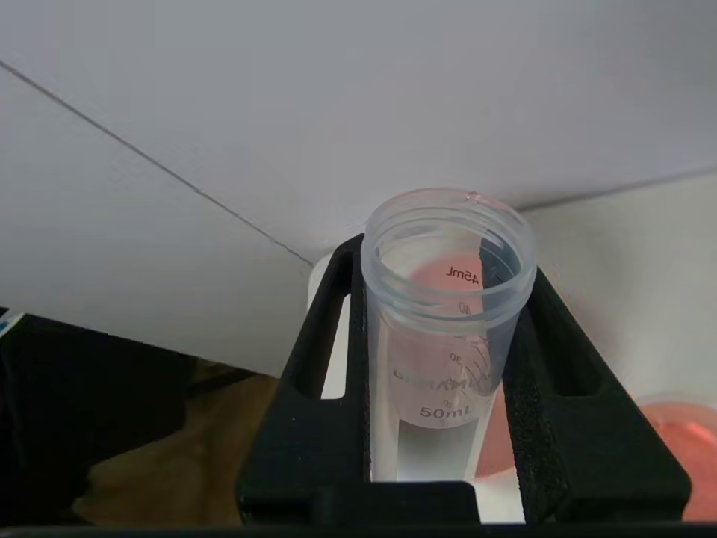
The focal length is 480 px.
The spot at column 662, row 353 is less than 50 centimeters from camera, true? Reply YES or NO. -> YES
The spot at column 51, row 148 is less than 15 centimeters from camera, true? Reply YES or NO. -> NO
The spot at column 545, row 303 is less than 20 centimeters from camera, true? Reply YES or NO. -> YES
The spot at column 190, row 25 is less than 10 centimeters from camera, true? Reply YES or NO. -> NO
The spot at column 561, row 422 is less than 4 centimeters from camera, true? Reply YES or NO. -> NO
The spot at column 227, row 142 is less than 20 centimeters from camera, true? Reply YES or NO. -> NO
